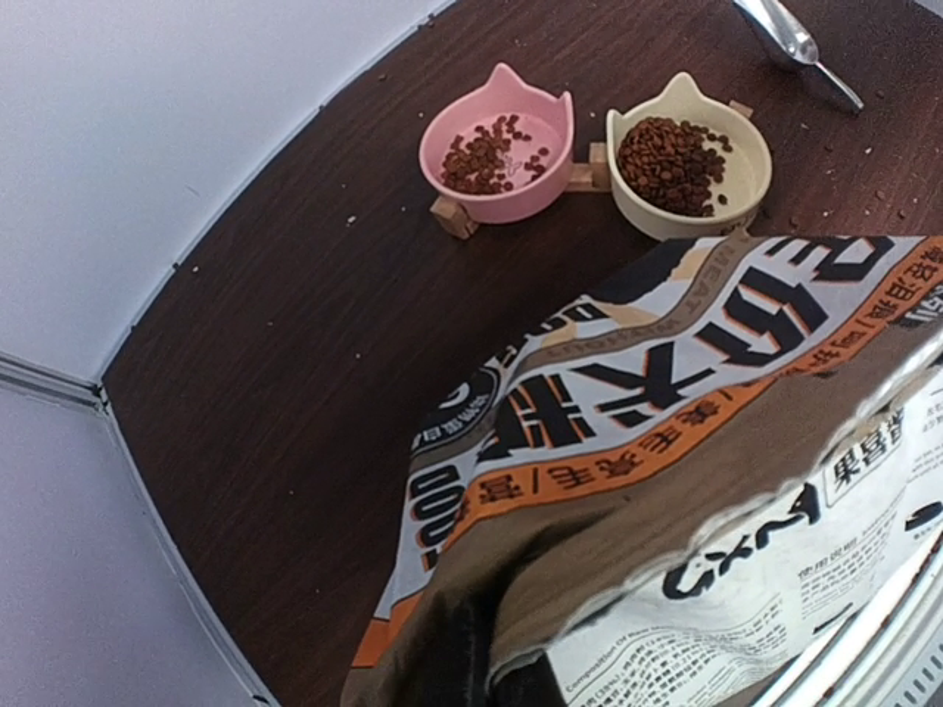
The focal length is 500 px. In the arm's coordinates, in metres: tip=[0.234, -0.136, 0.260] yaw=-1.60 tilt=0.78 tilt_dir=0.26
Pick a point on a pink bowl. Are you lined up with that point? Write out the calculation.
Pink bowl: pixel (545, 114)
Going straight down, the gripper lands at: (586, 554)
Offset right in the image ≈ -0.007 m
Offset up in the image ≈ 0.351 m
Image right, in the arm's axes = (cos(yaw), sin(yaw)) = (cos(-1.60), sin(-1.60)) = (-0.029, -1.000)
Image up, in the arm's axes = (-sin(yaw), cos(yaw)) = (1.000, -0.029)
Move = offset right · image right + offset up · image up = -0.007 · (-0.029, -1.000) + 0.351 · (1.000, -0.029) = (0.351, -0.003) m
Target = tip + move = (0.234, -0.136) + (0.351, -0.003) = (0.585, -0.139) m
Distance to move = √(0.351² + (-0.003)²) = 0.351 m
Lined up (within 0.02 m)? 0.351 ≥ 0.02, so no
